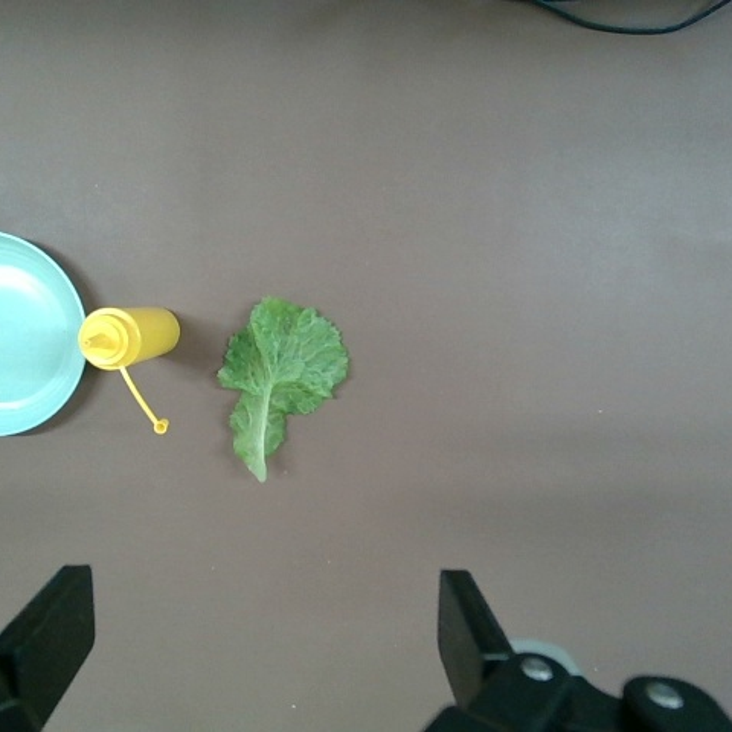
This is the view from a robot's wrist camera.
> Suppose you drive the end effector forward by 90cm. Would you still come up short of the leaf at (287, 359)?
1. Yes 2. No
2
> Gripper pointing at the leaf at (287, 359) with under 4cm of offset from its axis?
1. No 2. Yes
2
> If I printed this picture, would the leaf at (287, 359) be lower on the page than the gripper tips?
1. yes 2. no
2
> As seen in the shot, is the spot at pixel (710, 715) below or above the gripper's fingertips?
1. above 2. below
2
